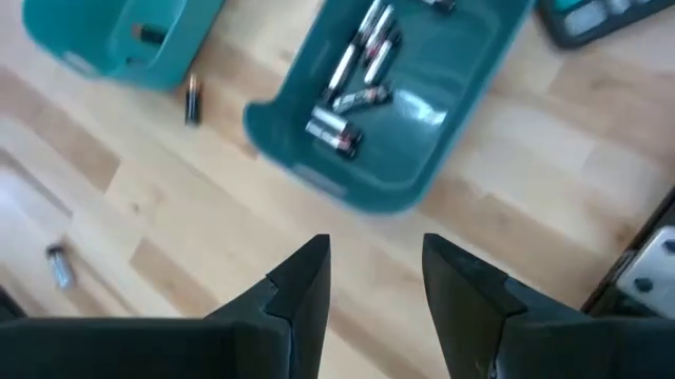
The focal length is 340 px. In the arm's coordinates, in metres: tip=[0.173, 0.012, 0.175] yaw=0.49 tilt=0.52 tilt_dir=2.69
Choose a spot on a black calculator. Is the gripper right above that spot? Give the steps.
Black calculator: at (580, 20)
Going straight down, the gripper lands at: (428, 230)
Gap right in the picture ≈ 0.109 m
Gap up in the picture ≈ 0.153 m
Picture right, in the arm's axes = (cos(yaw), sin(yaw)) = (cos(0.49), sin(0.49)) = (0.882, 0.471)
Picture up, in the arm's axes = (-sin(yaw), cos(yaw)) = (-0.471, 0.882)
Move = gap right × picture right + gap up × picture up = 0.109 × (0.882, 0.471) + 0.153 × (-0.471, 0.882) = (0.024, 0.186) m
Target = tip + move = (0.173, 0.012) + (0.024, 0.186) = (0.197, 0.198) m
Length of the move = √(0.024² + 0.186²) = 0.188 m
Lined up (within 0.02 m)? 0.188 ≥ 0.02, so no
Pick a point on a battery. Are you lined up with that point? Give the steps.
Battery: at (373, 96)
Going straight down, the gripper lands at: (428, 230)
Gap right in the picture ≈ -0.044 m
Gap up in the picture ≈ 0.114 m
Picture right, in the arm's axes = (cos(yaw), sin(yaw)) = (cos(0.49), sin(0.49)) = (0.882, 0.471)
Picture up, in the arm's axes = (-sin(yaw), cos(yaw)) = (-0.471, 0.882)
Move = gap right × picture right + gap up × picture up = -0.044 × (0.882, 0.471) + 0.114 × (-0.471, 0.882) = (-0.093, 0.080) m
Target = tip + move = (0.173, 0.012) + (-0.093, 0.080) = (0.080, 0.092) m
Length of the move = √((-0.093)² + 0.080²) = 0.123 m
Lined up (within 0.02 m)? 0.123 ≥ 0.02, so no
